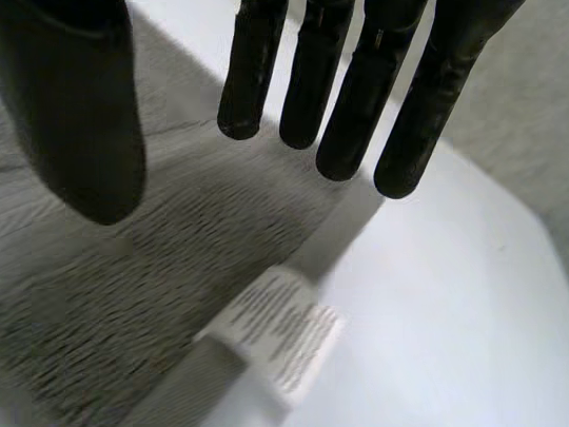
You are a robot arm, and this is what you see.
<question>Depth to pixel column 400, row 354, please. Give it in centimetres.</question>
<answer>20.9 cm</answer>
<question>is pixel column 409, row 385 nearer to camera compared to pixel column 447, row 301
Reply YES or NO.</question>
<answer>YES</answer>
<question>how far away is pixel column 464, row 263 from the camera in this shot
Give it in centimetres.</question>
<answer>33.4 cm</answer>
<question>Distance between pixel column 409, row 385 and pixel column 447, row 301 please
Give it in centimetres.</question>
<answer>9.2 cm</answer>
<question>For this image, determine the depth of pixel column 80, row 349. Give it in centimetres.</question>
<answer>12.0 cm</answer>
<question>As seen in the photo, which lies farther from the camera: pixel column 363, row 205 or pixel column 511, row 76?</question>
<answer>Pixel column 511, row 76</answer>
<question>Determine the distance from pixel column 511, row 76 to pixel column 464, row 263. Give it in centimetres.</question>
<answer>39.4 cm</answer>
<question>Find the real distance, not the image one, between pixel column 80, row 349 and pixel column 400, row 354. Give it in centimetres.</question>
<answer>15.0 cm</answer>
